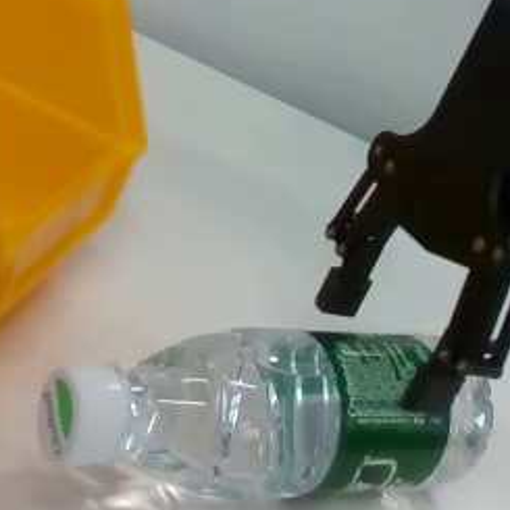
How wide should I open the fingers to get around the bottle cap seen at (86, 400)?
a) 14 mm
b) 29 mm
b
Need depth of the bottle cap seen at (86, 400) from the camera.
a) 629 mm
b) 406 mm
b
